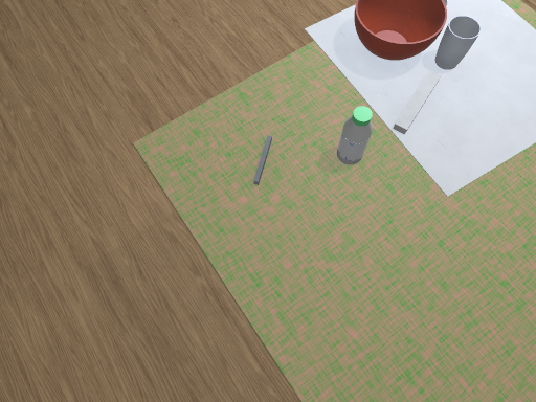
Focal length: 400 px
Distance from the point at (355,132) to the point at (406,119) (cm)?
16.4 centimetres.
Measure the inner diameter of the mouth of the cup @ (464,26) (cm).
5.5 centimetres.
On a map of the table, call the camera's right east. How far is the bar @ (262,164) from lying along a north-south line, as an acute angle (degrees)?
18°.
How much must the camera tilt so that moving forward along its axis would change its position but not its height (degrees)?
67°.
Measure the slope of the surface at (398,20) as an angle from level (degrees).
45°.
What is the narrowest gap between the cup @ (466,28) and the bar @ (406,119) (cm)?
3.2 centimetres.
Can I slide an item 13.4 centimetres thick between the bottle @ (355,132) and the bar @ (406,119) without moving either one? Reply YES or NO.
NO.
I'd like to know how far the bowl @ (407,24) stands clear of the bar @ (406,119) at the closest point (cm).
4.0 centimetres.
